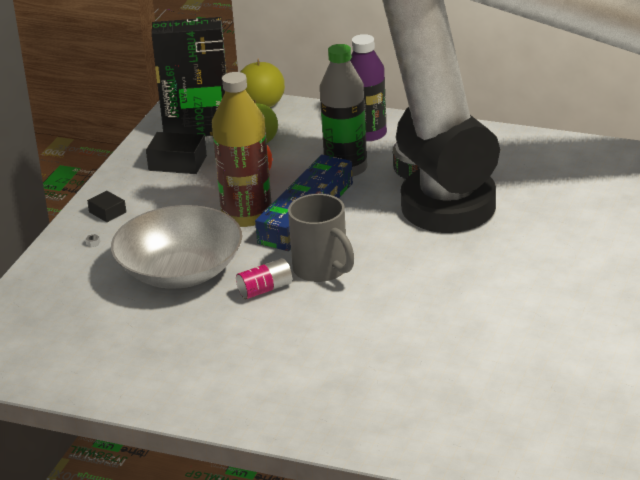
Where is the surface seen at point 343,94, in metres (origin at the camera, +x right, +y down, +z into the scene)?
(0.031, -0.189, 2.333)

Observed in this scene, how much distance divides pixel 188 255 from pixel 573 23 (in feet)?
1.825

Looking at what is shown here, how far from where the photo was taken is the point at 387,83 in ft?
9.265

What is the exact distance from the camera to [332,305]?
215.4cm

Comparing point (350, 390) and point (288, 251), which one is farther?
point (288, 251)

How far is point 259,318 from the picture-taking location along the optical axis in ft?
7.020

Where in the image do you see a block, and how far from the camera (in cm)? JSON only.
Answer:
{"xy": [106, 206], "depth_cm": 233.5}

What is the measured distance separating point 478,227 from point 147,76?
1714mm

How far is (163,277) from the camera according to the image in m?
2.144

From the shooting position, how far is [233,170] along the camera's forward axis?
2.267 meters

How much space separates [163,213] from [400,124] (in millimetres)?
321

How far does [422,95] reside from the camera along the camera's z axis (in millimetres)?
2182

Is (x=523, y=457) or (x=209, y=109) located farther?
(x=209, y=109)

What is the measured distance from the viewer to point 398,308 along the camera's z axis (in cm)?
214.1

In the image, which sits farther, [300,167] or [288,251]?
[300,167]

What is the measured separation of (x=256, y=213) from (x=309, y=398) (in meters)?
0.373

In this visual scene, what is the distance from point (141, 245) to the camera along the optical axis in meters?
2.256

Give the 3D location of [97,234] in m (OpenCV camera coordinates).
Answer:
(-0.287, -0.007, 2.316)
